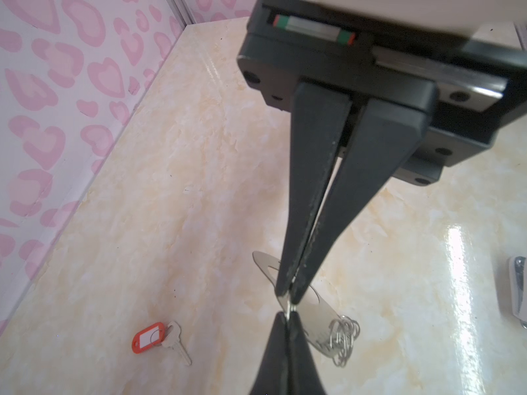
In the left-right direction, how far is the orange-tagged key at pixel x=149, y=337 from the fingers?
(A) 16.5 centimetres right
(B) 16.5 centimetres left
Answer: (B) 16.5 centimetres left
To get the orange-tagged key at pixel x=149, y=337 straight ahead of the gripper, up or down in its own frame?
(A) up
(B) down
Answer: (B) down
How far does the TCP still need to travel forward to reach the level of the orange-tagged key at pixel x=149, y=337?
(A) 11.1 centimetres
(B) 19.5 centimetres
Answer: (A) 11.1 centimetres
